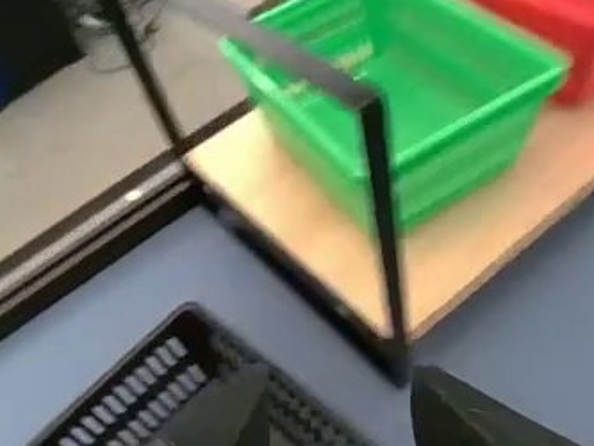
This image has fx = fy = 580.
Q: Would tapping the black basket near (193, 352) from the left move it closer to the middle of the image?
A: Yes.
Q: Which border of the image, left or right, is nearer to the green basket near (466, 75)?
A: Right.
